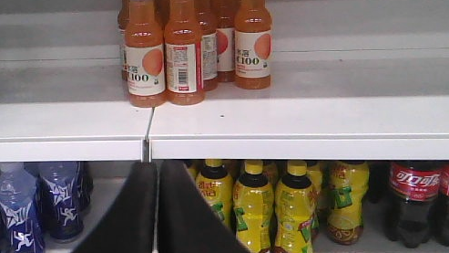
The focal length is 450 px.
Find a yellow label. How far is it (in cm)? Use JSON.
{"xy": [253, 201], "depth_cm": 74.2}
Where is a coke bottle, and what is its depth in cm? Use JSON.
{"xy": [413, 186], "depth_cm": 77.6}
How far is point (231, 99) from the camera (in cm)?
76.4
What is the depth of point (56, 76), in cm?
92.4
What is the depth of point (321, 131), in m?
0.64
